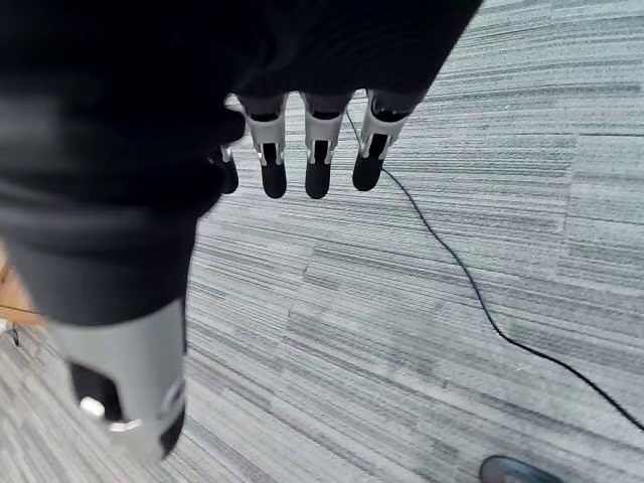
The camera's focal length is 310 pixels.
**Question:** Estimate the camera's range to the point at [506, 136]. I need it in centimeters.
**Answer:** About 60.7 cm.

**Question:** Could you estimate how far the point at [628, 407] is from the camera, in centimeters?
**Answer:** It's roughly 41.9 cm from the lens.

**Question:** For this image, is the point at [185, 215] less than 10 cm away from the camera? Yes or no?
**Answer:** Yes

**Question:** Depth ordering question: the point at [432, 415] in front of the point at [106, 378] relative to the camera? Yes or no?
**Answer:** No

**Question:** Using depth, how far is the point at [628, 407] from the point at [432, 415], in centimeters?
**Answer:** 25.8 cm or so.

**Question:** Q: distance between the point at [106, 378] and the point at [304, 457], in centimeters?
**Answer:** I'd say 65.0 cm.

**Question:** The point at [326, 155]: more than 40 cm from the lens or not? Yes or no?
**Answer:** No

